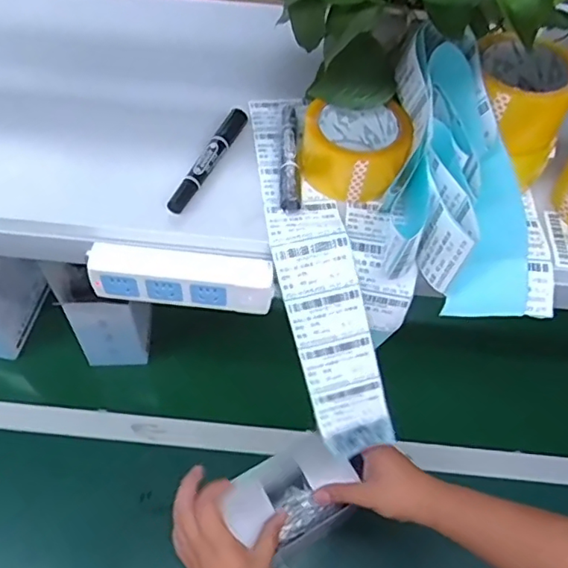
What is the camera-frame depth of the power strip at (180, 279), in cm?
53.4
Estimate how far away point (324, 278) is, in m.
0.52
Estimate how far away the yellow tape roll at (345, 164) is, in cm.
54.9
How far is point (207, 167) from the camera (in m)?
0.55
